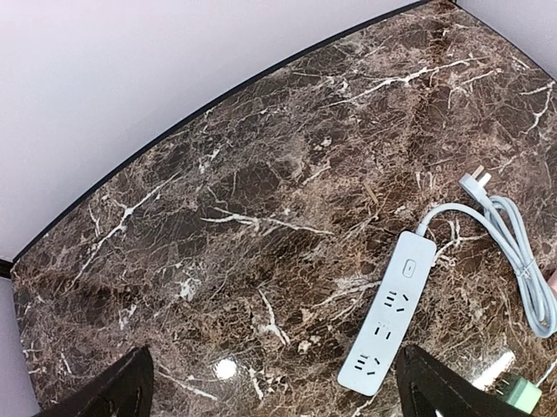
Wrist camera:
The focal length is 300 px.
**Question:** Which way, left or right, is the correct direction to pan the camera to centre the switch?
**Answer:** right

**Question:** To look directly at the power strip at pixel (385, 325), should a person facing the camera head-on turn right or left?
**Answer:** left

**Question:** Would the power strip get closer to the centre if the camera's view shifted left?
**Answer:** no

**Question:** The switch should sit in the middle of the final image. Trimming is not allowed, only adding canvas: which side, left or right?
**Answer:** right

